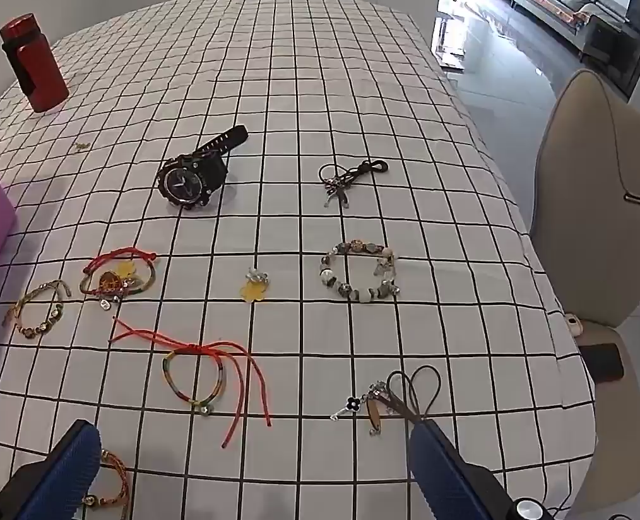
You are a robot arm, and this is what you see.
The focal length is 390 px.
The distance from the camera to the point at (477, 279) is 13.4 inches.
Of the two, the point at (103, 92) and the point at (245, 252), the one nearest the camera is the point at (245, 252).
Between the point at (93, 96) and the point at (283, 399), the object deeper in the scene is the point at (93, 96).
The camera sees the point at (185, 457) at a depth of 9.2 inches.
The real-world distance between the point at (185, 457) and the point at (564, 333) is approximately 14.0 inches.
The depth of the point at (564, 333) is 12.6 inches.
